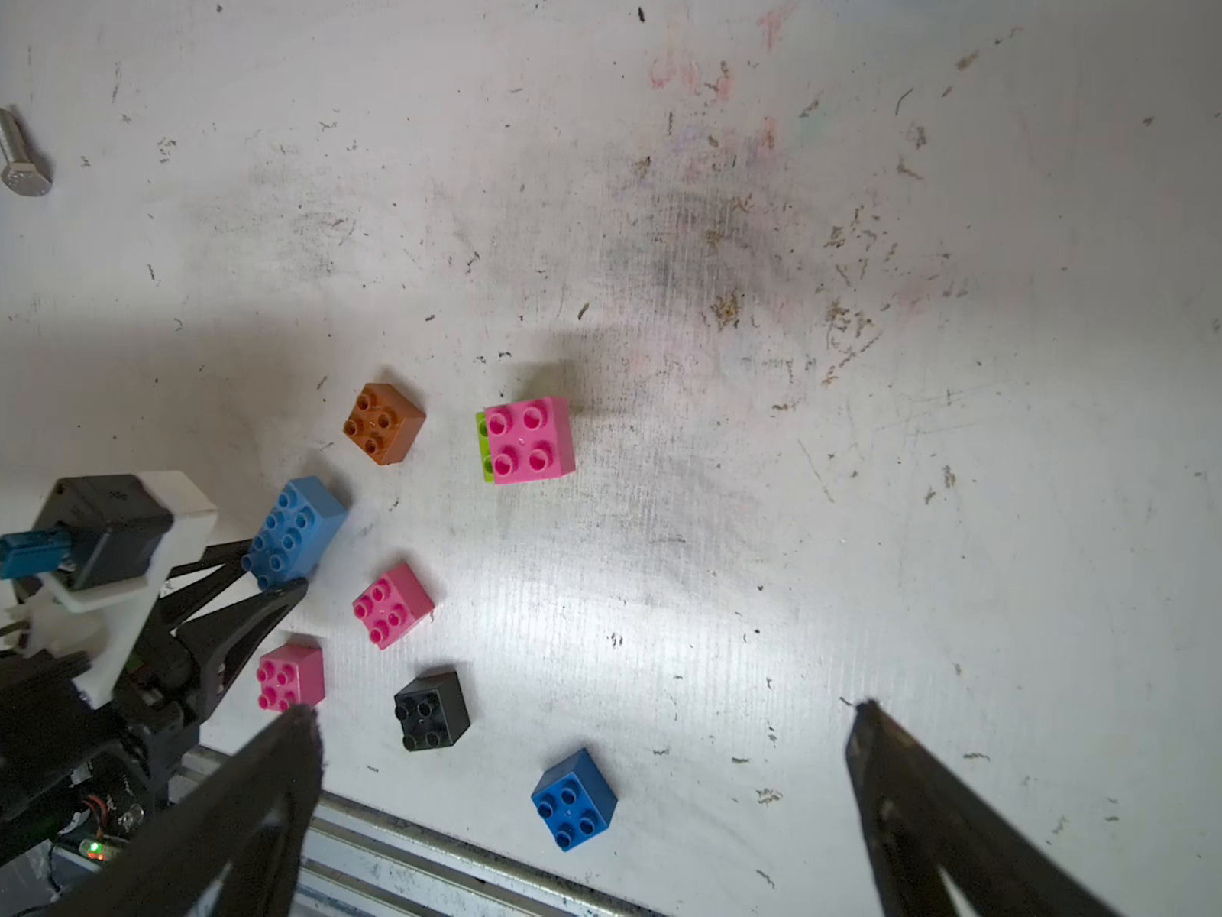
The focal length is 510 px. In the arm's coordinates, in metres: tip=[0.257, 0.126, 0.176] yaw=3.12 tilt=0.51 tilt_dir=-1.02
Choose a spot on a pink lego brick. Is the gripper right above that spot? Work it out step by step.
Pink lego brick: at (532, 450)
Where the gripper would land: (685, 541)
Error right in the image ~ -0.057 m
Error up in the image ~ 0.045 m
Image right, in the arm's axes = (cos(yaw), sin(yaw)) = (cos(3.12), sin(3.12)) = (-1.000, 0.022)
Image up, in the arm's axes = (-sin(yaw), cos(yaw)) = (-0.022, -1.000)
Move = error right * image right + error up * image up = -0.057 * (-1.000, 0.022) + 0.045 * (-0.022, -1.000) = (0.056, -0.046) m
Goal = tip + move = (0.257, 0.126) + (0.056, -0.046) = (0.313, 0.080) m
Length of the move = sqrt(0.056**2 + (-0.046)**2) = 0.072 m
Lined up (within 0.02 m)? 0.072 >= 0.02, so no
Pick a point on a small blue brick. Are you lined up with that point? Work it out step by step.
Small blue brick: at (573, 797)
Where the gripper would land: (685, 541)
Error right in the image ~ -0.054 m
Error up in the image ~ -0.126 m
Image right, in the arm's axes = (cos(yaw), sin(yaw)) = (cos(3.12), sin(3.12)) = (-1.000, 0.022)
Image up, in the arm's axes = (-sin(yaw), cos(yaw)) = (-0.022, -1.000)
Move = error right * image right + error up * image up = -0.054 * (-1.000, 0.022) + (-0.126) * (-0.022, -1.000) = (0.057, 0.125) m
Goal = tip + move = (0.257, 0.126) + (0.057, 0.125) = (0.314, 0.251) m
Length of the move = sqrt(0.057**2 + 0.125**2) = 0.137 m
Lined up (within 0.02 m)? 0.137 >= 0.02, so no
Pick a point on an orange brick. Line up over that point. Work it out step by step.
Orange brick: at (384, 422)
Where the gripper would land: (685, 541)
Error right in the image ~ -0.163 m
Error up in the image ~ 0.055 m
Image right, in the arm's axes = (cos(yaw), sin(yaw)) = (cos(3.12), sin(3.12)) = (-1.000, 0.022)
Image up, in the arm's axes = (-sin(yaw), cos(yaw)) = (-0.022, -1.000)
Move = error right * image right + error up * image up = -0.163 * (-1.000, 0.022) + 0.055 * (-0.022, -1.000) = (0.162, -0.059) m
Goal = tip + move = (0.257, 0.126) + (0.162, -0.059) = (0.419, 0.067) m
Length of the move = sqrt(0.162**2 + (-0.059)**2) = 0.172 m
Lined up already (within 0.02 m)? 0.172 >= 0.02, so no
